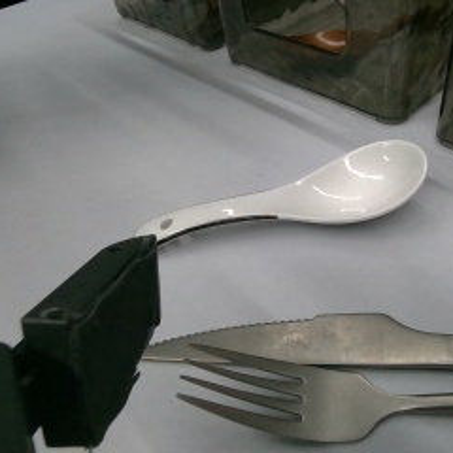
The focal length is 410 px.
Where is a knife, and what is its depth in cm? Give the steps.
Pixel: (363, 340)
Edge pixels: (326, 365), (328, 314)
Apparent span = sqrt((328 - 326)**2 + (365 - 314)**2) = 51 px
Real span ~ 1.9 cm
Depth = focal length * real span / apparent span = 410 * 1.9 / 51 = 15.3 cm
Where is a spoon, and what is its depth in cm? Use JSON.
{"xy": [365, 184], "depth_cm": 18.2}
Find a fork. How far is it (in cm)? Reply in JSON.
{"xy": [333, 406], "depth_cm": 12.9}
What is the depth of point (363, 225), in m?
0.181
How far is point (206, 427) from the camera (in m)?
0.131
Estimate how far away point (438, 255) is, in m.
0.165
